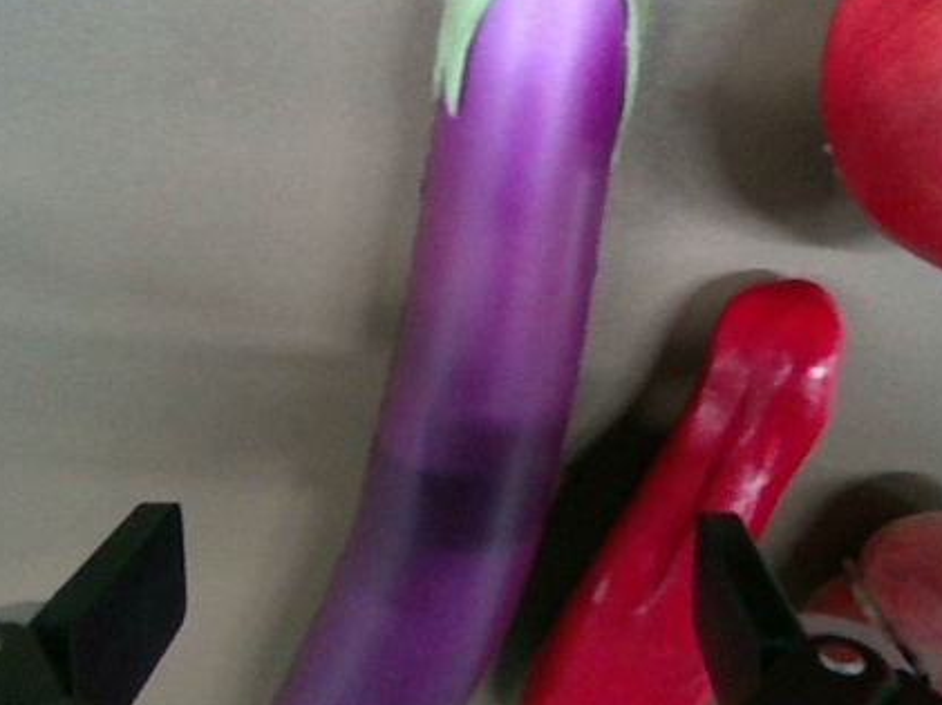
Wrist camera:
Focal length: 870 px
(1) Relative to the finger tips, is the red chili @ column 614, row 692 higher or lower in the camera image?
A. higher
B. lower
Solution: B.
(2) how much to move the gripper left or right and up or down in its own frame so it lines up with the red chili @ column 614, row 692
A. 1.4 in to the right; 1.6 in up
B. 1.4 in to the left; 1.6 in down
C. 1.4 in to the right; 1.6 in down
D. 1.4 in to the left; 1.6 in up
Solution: C.
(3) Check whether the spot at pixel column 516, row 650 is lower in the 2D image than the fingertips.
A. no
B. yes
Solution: B.
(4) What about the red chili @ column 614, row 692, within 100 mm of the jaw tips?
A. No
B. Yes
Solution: B.
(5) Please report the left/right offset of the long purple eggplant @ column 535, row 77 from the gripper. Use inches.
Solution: 0.7 in to the right.
